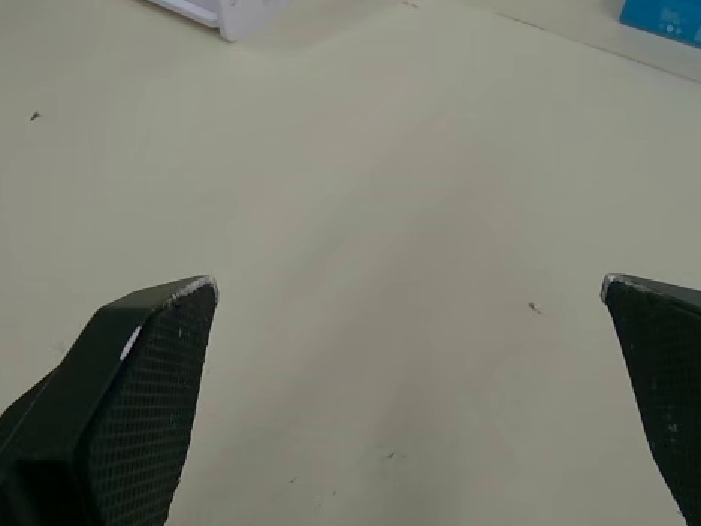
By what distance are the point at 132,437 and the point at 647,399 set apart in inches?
2.90

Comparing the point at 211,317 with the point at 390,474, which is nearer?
the point at 211,317

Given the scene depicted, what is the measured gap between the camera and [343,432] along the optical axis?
19.6 centimetres

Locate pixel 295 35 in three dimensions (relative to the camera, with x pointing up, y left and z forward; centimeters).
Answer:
(13.3, 3.2, 33.9)

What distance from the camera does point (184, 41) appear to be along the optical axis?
338mm

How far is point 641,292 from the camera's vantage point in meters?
0.090

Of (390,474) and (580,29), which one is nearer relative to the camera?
(390,474)

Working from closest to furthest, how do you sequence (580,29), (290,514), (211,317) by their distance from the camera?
(211,317) → (290,514) → (580,29)

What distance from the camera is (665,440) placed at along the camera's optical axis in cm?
8.4

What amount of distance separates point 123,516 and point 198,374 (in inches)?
1.14

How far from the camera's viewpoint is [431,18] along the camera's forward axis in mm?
346

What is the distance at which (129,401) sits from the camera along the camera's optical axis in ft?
0.224

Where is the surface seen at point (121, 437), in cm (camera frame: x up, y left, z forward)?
(-1.9, 2.5, 6.7)

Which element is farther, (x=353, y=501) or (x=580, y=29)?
(x=580, y=29)

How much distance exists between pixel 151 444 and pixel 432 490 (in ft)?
0.421

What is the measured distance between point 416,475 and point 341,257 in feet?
0.293

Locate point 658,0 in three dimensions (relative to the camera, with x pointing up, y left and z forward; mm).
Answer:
(148, -174, 320)

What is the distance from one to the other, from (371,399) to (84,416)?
14.8 centimetres

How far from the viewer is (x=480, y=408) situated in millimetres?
196

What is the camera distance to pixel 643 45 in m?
0.327

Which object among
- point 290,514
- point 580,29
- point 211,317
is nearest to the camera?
point 211,317

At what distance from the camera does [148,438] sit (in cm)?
7.4
